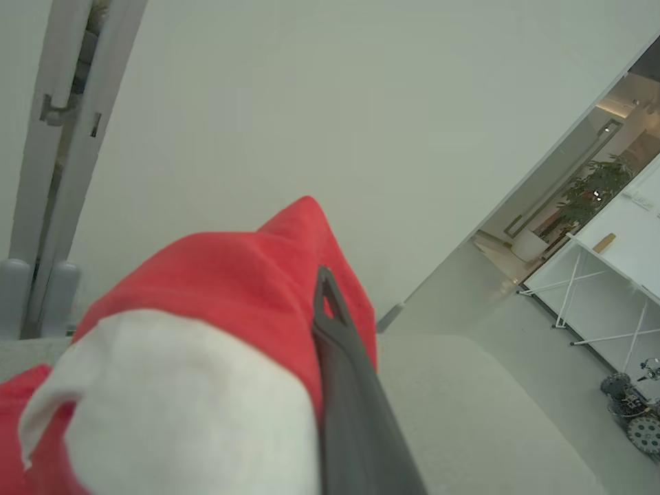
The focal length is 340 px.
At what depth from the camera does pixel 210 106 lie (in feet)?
1.561

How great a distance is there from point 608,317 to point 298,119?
389.8 centimetres

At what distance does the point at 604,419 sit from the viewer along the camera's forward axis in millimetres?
2443

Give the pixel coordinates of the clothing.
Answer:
(227, 289)

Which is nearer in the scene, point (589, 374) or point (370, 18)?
point (370, 18)

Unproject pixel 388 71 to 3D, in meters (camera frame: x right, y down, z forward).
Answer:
(0.096, -0.292, 0.568)

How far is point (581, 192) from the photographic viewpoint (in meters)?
3.611

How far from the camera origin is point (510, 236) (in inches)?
159.99

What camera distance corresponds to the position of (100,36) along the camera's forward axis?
36.8cm

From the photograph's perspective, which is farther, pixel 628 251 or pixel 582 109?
pixel 628 251

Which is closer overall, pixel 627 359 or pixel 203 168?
pixel 203 168

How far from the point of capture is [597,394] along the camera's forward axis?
270.7cm

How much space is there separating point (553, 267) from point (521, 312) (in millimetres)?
846

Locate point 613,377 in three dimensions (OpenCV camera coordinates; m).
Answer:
(2.349, 1.083, 2.950)

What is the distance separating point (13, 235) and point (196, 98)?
0.347 meters

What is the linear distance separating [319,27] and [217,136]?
0.705 ft

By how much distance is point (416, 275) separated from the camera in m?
1.063

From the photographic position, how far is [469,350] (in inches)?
33.19
